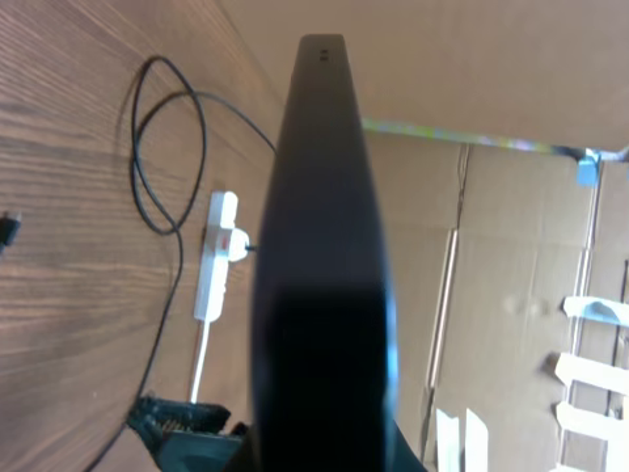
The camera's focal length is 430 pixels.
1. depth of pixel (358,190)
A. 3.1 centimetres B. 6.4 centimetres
B.
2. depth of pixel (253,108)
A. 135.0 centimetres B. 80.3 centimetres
B.
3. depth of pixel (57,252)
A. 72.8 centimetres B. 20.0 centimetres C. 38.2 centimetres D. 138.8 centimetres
C.
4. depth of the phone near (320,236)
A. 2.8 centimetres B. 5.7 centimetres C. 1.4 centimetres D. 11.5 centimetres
B.
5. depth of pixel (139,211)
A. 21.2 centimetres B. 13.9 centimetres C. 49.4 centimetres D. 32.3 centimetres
C.
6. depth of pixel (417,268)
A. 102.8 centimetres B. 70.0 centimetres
A.
